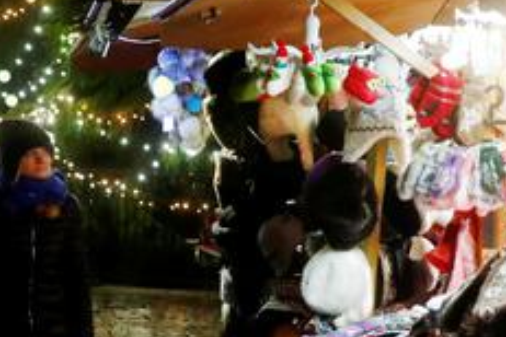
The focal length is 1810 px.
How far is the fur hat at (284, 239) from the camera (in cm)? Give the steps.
Edges: (281, 212), (281, 274)
True size ≈ 29.6 cm
Size in pixels = 274 - 212 = 62 px
Distance = focal length * true size / size in pixels = 1810 * 29.6 / 62 = 864.1 cm
